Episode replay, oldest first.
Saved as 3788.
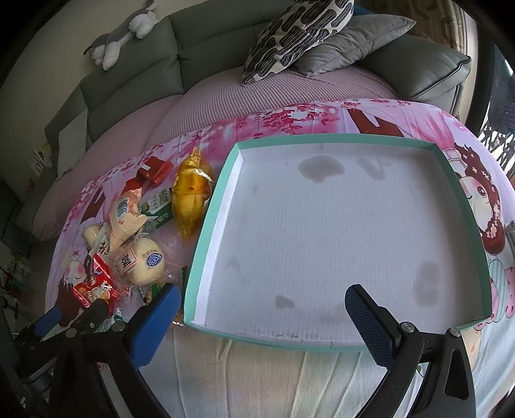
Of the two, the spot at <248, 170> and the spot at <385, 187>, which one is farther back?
the spot at <248, 170>

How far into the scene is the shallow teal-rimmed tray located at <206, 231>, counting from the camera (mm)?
198 mm

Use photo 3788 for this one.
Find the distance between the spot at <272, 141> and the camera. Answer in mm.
249 mm

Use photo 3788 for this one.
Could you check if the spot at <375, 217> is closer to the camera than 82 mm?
no

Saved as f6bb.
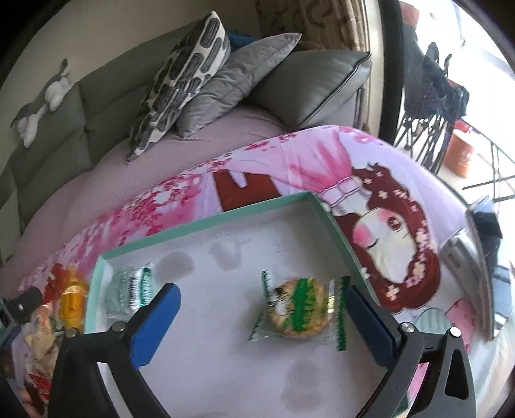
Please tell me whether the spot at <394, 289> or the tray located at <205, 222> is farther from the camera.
the tray located at <205, 222>

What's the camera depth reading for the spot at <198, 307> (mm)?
178 mm

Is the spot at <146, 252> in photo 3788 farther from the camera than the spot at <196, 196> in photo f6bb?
no

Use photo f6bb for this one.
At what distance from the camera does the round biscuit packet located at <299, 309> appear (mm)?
143 mm

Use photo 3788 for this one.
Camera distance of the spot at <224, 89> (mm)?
459 mm

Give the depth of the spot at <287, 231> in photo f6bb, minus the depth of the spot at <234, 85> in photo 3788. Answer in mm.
-243 mm

